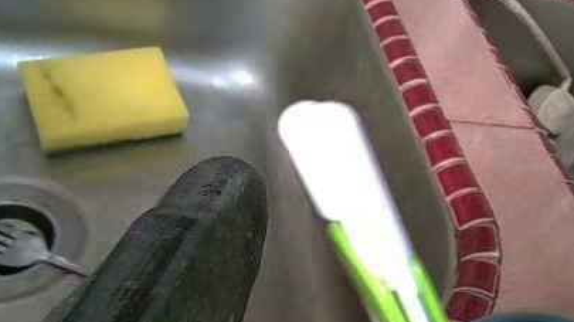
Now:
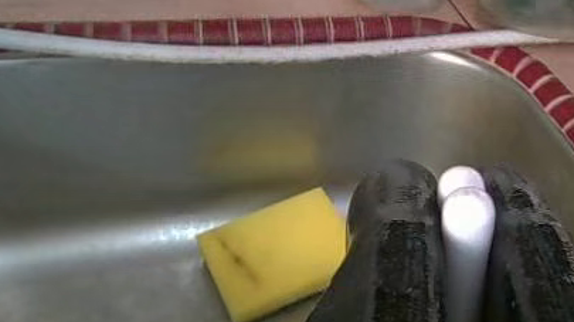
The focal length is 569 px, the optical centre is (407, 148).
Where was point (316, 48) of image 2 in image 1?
out of view
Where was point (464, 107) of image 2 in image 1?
out of view
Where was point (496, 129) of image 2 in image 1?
[325, 20]
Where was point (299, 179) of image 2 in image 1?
[137, 33]
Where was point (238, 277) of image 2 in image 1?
[55, 106]
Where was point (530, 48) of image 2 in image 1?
out of view
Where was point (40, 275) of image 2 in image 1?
out of view
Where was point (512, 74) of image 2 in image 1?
out of view
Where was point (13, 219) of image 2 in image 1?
out of view
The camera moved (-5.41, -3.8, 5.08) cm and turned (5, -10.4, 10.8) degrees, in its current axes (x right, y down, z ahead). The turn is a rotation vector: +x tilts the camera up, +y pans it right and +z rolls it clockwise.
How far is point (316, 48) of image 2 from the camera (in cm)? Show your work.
Match in image 1: out of view, so can't triangulate
Depth ≈ 33.7 cm
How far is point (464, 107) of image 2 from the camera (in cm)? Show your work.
Match in image 1: out of view, so can't triangulate
Depth ≈ 37.5 cm
